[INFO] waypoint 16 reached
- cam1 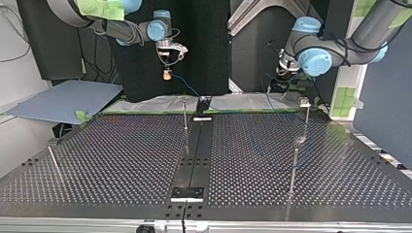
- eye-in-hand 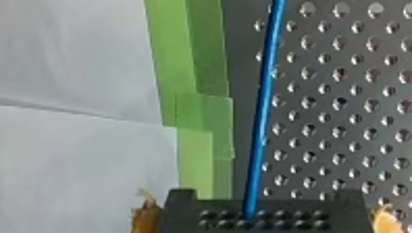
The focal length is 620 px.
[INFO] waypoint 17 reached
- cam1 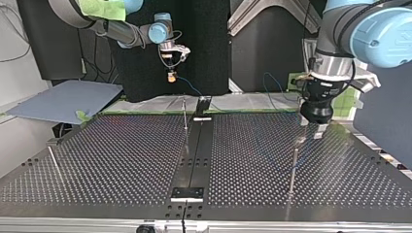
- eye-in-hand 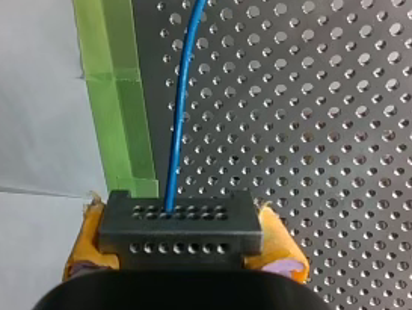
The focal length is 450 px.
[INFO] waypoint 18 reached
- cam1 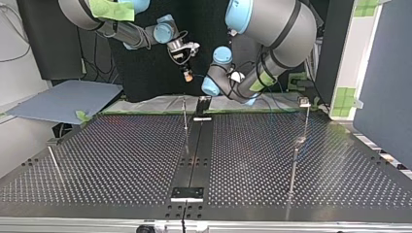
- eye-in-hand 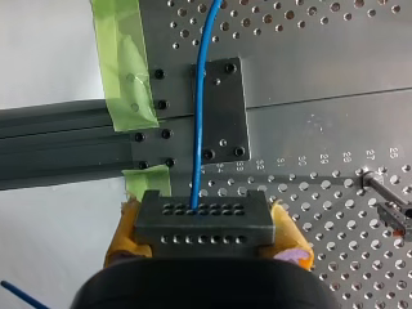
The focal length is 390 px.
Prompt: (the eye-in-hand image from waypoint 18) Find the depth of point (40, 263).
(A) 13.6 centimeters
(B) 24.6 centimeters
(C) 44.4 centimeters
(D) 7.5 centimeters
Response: (C) 44.4 centimeters

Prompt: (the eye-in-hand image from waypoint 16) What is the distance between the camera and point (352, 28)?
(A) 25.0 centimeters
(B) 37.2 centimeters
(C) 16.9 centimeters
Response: (B) 37.2 centimeters

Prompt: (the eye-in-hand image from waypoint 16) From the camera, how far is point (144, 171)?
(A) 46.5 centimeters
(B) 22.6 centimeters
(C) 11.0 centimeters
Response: (A) 46.5 centimeters

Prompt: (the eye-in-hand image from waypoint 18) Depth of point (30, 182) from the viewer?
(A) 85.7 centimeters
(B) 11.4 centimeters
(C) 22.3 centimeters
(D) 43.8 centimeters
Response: (D) 43.8 centimeters

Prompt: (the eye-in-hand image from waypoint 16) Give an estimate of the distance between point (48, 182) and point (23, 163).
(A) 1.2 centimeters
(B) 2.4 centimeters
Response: (B) 2.4 centimeters

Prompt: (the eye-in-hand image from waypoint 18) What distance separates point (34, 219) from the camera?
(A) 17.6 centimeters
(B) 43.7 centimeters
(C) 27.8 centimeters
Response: (B) 43.7 centimeters

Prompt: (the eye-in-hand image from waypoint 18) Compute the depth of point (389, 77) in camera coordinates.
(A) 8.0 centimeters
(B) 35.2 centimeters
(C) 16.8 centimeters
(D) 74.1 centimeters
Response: (B) 35.2 centimeters

